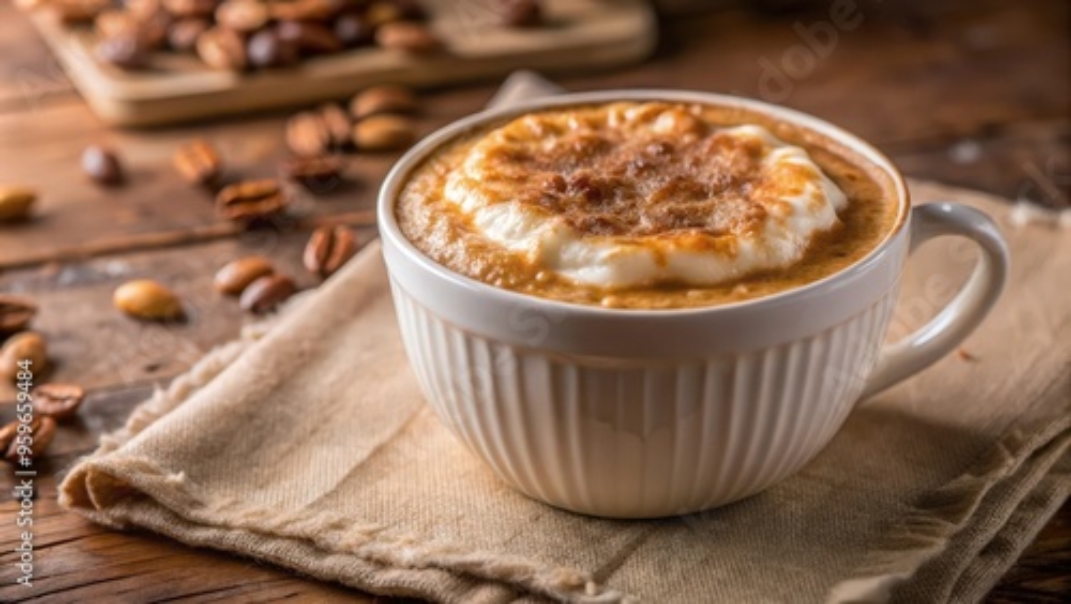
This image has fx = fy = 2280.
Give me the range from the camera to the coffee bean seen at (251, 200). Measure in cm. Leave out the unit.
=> 58.6
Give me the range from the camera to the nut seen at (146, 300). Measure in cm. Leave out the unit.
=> 53.2
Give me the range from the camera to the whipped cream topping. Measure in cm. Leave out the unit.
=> 44.4
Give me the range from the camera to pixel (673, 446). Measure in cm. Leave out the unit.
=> 42.5
